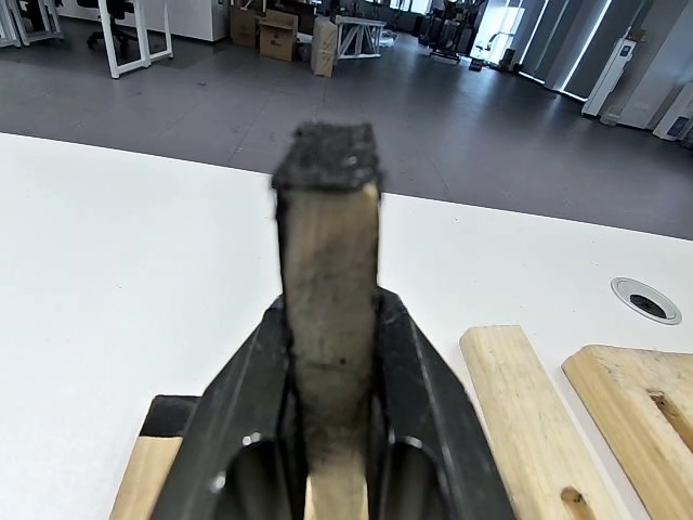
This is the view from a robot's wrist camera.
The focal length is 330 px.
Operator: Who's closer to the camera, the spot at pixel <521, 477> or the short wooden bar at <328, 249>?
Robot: The short wooden bar at <328, 249> is in front.
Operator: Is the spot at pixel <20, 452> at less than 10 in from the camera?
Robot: yes
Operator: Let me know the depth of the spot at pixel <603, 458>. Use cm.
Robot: Estimated at 17.4 cm.
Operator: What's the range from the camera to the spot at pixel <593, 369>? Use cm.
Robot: The camera is 19.3 cm from the spot at pixel <593, 369>.
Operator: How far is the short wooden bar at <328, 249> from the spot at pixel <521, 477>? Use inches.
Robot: Looks like 5.9 in.
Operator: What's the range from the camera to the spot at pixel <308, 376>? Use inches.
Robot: Roughly 2.4 in from the viewpoint.
